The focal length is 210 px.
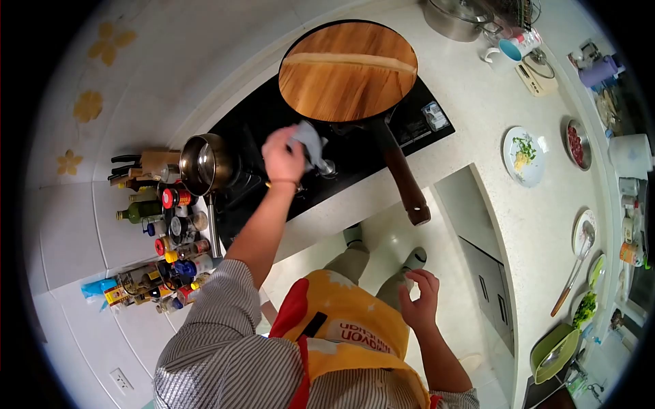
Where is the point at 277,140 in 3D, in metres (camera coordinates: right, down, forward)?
(-0.138, -0.171, 0.424)

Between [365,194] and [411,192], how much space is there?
0.234m

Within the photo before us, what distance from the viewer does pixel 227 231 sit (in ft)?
2.224

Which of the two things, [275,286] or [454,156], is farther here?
[275,286]

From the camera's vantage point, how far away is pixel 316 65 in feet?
1.193

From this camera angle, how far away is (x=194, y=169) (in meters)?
0.503

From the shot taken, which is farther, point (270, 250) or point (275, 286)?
point (275, 286)

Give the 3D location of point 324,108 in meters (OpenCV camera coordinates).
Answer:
(-0.030, -0.208, 0.357)

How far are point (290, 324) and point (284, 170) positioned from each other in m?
0.432

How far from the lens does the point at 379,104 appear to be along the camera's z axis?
33.7 centimetres

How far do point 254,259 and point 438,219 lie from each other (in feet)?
4.108

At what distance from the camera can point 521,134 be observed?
0.418 meters

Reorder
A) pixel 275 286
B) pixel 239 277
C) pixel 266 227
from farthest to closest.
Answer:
pixel 275 286
pixel 266 227
pixel 239 277

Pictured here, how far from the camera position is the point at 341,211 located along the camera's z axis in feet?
1.768

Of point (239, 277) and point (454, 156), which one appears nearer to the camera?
point (239, 277)

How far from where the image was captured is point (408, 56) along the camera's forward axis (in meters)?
0.319

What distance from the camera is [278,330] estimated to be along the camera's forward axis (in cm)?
53.2

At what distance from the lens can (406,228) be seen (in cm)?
130.4

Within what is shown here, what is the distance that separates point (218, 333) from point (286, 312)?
1.310 feet

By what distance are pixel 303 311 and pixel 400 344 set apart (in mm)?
323

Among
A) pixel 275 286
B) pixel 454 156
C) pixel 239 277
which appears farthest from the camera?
pixel 275 286

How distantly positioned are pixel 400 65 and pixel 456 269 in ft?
4.452

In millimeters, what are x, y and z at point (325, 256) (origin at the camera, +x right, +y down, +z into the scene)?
(-100, 256, 1413)
